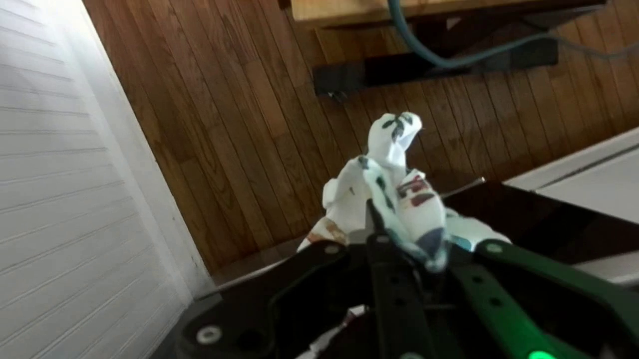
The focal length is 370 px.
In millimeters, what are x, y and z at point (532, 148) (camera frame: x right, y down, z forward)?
(625, -100, 1091)

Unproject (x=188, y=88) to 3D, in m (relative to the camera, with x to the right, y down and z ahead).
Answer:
(-0.390, -0.274, 1.073)

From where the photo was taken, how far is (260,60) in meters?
1.061

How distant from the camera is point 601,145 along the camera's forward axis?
102.4 centimetres

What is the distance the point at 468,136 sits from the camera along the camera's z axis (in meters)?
1.085

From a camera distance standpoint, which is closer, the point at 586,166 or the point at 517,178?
the point at 586,166

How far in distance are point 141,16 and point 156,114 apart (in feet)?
0.920

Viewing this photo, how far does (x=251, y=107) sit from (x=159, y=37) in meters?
0.330

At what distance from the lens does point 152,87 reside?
1.075m

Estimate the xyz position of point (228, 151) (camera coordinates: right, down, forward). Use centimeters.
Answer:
(-27.8, -9.1, 109.1)

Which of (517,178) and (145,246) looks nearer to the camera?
(145,246)

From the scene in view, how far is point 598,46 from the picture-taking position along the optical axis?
3.450 feet

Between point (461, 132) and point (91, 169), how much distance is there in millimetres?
969

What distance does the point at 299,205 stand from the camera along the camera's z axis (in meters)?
1.110

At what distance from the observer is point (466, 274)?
0.099 meters

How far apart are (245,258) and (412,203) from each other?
1041mm

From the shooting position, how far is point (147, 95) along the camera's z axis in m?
1.078

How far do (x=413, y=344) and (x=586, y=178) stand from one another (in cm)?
97.2

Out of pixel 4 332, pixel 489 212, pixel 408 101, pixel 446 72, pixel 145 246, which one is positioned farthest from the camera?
pixel 408 101

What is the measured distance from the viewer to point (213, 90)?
107.3cm

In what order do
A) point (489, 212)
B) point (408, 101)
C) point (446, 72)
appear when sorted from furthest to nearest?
point (408, 101), point (446, 72), point (489, 212)

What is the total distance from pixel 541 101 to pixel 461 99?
236 mm

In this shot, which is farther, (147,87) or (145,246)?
(147,87)
